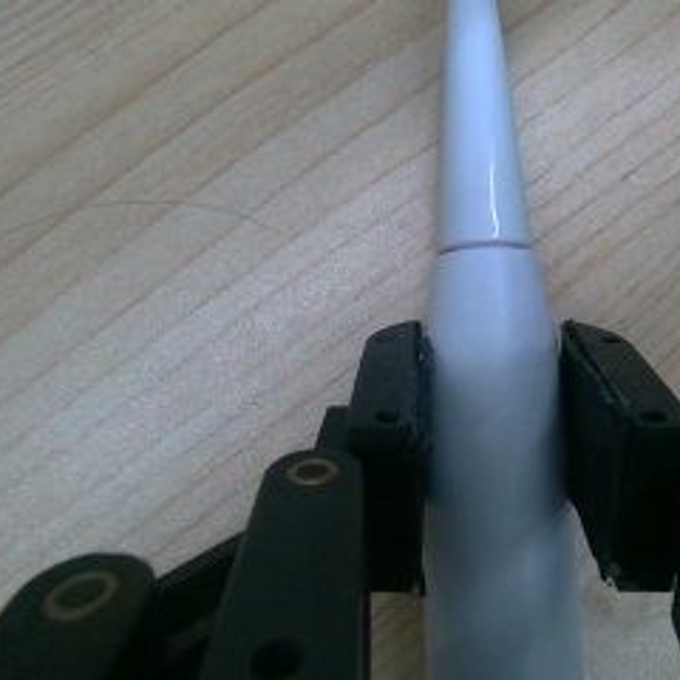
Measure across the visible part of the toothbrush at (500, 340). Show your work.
True span ~ 1.8 cm
Endpoints: (432, 340), (553, 340)
Span in pixels = 553 - 432 = 121 px
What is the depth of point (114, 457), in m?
0.108
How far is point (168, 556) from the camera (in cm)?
10.7
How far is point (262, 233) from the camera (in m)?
0.111
